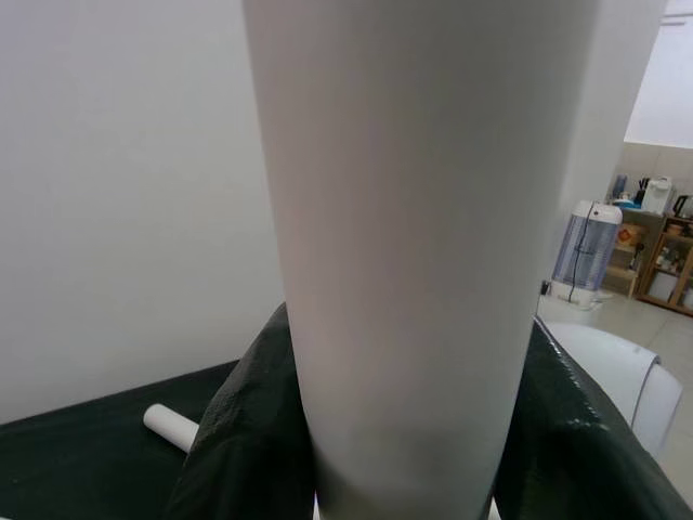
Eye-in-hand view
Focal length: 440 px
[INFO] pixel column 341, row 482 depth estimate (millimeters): 63
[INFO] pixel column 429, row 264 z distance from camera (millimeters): 56
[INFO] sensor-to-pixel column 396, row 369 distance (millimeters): 54
